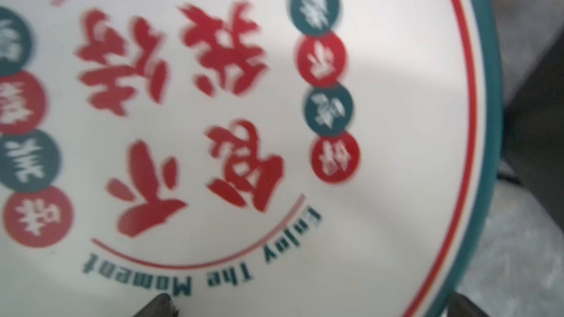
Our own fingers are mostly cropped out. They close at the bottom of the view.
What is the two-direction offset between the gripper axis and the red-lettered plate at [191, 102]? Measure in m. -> left by 0.042 m, up by 0.052 m
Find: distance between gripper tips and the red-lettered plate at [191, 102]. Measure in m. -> 0.077 m
